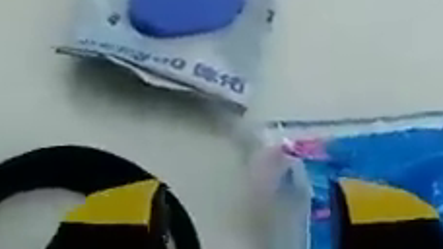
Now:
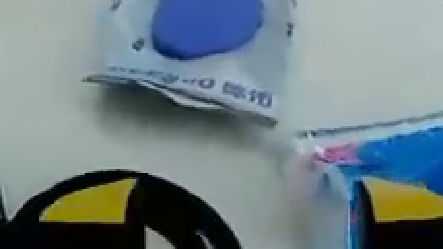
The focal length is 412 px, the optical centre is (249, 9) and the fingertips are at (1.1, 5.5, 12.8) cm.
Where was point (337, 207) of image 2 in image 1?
[298, 204]
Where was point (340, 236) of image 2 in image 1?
[300, 235]
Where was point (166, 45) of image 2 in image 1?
[143, 22]
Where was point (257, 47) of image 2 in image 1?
[235, 32]
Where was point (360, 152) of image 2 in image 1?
[329, 148]
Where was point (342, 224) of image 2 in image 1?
[303, 223]
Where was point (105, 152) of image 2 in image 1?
[74, 128]
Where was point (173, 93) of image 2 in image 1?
[143, 71]
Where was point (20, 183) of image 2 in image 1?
out of view
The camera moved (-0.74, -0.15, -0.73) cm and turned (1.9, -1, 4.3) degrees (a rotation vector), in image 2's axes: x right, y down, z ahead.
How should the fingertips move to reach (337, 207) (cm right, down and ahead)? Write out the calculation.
Same point in image 1: (298, 204)
Lens distortion: too large to triangulate
Estimated depth ≈ 14.8 cm
Right of the camera ≈ 3.5 cm
Down from the camera ≈ 7.9 cm
From the fingertips = (right, down, depth) - fingertips = (3.5, 7.9, 14.8) - (1.1, 5.5, 12.8) = (2.4, 2.4, 2.0) cm
Would the fingertips close on that exact spot? no
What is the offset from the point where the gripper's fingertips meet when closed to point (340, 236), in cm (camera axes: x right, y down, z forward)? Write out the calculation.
Same point in image 1: (300, 235)
Lens distortion: too large to triangulate
Estimated depth ≈ 14.4 cm
Right of the camera ≈ 3.7 cm
Down from the camera ≈ 9.1 cm
From the fingertips = (right, down, depth) - fingertips = (3.7, 9.1, 14.4) - (1.1, 5.5, 12.8) = (2.6, 3.6, 1.6) cm
Would the fingertips close on that exact spot? no
